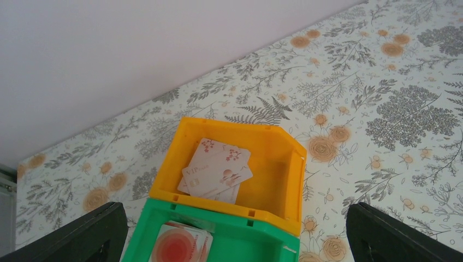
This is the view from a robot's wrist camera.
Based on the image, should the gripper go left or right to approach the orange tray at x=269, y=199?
right

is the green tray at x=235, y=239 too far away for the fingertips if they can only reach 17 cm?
yes

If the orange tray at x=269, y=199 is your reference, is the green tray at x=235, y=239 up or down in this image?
down

